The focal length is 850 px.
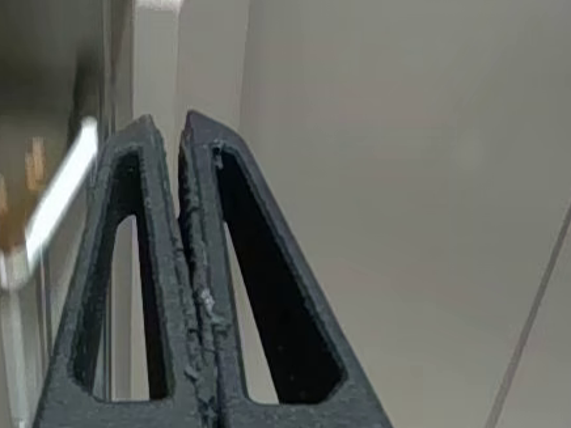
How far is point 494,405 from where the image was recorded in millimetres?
1000

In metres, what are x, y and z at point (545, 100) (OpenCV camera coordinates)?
(0.207, -0.096, 0.763)

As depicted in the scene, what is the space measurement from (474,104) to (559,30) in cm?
8.7

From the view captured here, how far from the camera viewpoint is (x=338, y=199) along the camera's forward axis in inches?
33.04

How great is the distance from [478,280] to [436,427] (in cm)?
22.9

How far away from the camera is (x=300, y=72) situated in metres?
0.76

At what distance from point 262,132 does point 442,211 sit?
183 mm

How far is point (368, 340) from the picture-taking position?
950mm

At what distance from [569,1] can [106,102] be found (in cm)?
37.9

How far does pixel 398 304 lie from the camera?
918 mm

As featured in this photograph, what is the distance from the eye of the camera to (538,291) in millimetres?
895

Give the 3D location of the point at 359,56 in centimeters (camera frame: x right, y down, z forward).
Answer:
(5.8, -13.4, 74.7)

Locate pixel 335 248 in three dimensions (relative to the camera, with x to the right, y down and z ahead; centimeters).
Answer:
(4.4, 3.3, 87.6)

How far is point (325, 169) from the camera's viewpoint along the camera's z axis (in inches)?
32.25

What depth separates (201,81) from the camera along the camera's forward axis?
0.45 metres

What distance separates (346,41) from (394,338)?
13.98 inches

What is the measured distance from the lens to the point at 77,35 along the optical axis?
2.274ft
